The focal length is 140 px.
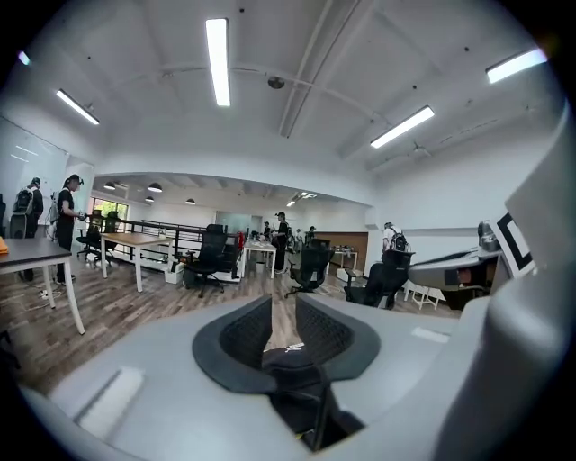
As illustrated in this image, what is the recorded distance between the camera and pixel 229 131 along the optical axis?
8.638ft

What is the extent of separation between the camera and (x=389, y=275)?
41.57 inches

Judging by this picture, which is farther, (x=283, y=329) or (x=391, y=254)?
(x=283, y=329)

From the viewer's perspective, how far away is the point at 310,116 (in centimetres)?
238.4

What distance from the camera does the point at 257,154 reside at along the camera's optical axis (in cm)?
282.5

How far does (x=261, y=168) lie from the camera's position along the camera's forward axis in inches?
111.66

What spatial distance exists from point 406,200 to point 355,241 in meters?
2.255

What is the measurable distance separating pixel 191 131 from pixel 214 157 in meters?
0.989

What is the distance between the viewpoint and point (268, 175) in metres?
2.868

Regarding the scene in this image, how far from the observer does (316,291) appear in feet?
8.963

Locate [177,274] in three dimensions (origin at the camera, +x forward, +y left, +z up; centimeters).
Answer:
(203.1, 194.9, -83.7)

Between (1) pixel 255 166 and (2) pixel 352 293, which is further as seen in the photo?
(1) pixel 255 166

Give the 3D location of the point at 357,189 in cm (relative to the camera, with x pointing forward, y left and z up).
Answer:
(343.7, -202.4, 108.1)

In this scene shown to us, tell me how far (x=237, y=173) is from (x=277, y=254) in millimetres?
2359

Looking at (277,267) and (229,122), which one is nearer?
(229,122)

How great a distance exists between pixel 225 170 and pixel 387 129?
356.5cm

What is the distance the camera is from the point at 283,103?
2.171 meters
